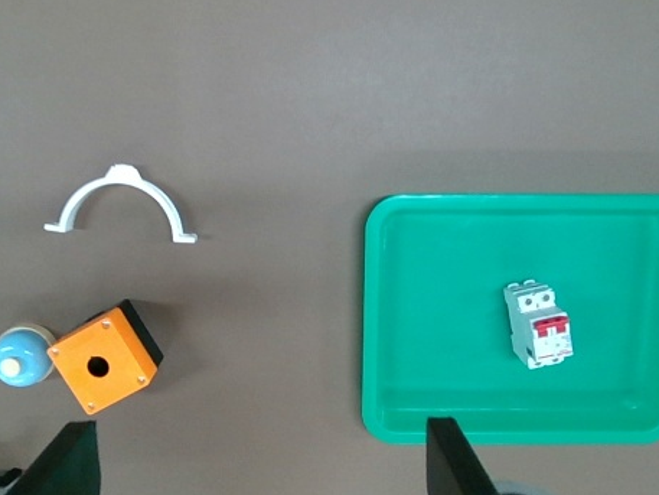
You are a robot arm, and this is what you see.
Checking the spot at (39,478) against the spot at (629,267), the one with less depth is the spot at (39,478).
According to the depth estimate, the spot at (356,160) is 0.56 meters from the camera.
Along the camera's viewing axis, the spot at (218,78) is 0.54 meters out.
